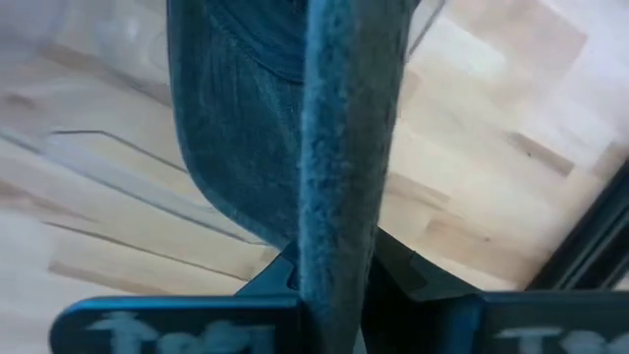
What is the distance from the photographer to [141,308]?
1.32 inches

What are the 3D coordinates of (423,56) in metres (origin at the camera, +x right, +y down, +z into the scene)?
(0.082, -0.091, 0.240)

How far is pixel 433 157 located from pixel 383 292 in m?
0.220

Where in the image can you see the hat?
(324, 147)

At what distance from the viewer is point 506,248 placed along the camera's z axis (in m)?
0.314

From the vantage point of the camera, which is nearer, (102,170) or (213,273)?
(102,170)

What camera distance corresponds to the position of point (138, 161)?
0.778ft

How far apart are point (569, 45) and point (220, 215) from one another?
0.311m

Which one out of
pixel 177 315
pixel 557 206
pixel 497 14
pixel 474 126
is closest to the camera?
pixel 177 315

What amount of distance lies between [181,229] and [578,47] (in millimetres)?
352

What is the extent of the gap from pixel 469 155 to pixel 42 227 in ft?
1.145

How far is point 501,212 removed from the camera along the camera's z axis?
299mm

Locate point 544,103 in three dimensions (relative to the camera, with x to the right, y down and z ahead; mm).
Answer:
(195, -62, 266)

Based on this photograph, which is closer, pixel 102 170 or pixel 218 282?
pixel 102 170

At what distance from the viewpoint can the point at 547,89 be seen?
0.262 meters

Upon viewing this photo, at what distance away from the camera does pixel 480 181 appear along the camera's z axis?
0.284 m

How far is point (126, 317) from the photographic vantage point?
34 millimetres

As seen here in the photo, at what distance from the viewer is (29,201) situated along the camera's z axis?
235 mm
